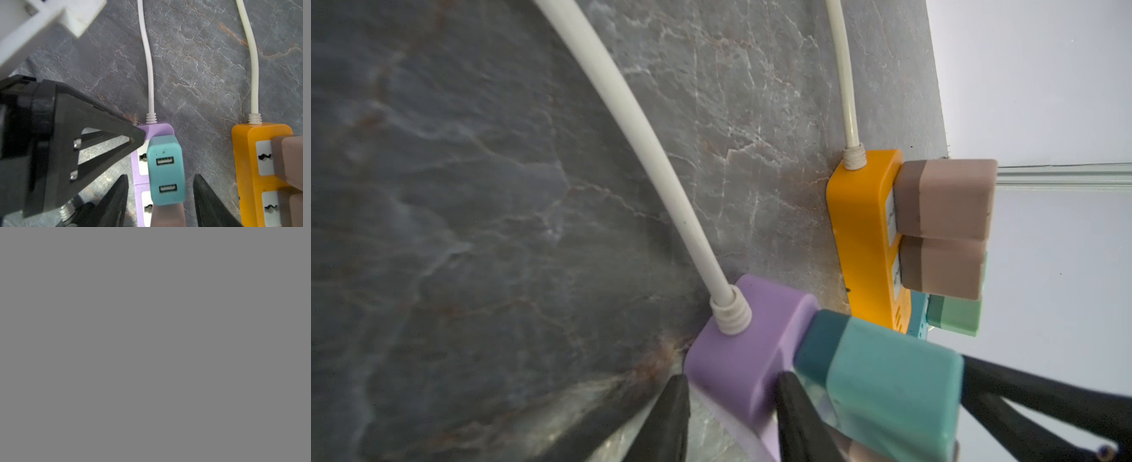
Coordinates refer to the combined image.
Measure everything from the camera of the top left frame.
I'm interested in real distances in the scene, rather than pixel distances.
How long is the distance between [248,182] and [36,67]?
29.5cm

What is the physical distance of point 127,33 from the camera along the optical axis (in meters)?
0.17

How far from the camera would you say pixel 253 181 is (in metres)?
0.13

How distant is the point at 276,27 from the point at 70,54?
0.28m

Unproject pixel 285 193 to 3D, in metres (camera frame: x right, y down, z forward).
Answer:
(0.133, 0.074, 0.120)

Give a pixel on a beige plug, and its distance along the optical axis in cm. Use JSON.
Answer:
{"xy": [165, 216], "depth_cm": 9.5}

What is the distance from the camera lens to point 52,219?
177 mm

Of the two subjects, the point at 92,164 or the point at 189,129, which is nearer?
the point at 92,164

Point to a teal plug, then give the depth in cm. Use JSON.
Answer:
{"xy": [165, 172], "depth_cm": 9.2}

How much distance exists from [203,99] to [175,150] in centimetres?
9.9

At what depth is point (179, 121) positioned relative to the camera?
16.6 centimetres

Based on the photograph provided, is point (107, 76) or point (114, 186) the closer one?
point (114, 186)

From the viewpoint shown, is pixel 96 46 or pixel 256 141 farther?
pixel 96 46

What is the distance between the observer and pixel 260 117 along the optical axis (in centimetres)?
14.4

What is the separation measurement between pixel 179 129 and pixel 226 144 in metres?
0.06

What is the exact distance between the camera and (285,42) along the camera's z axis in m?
0.16

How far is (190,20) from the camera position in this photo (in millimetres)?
167

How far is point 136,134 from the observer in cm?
12.5

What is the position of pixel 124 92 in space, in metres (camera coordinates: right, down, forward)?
(-0.035, -0.027, 0.172)

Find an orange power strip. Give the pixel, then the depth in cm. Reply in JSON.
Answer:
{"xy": [246, 177], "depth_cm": 14.0}

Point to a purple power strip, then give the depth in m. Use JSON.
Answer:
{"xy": [154, 128], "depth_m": 0.138}
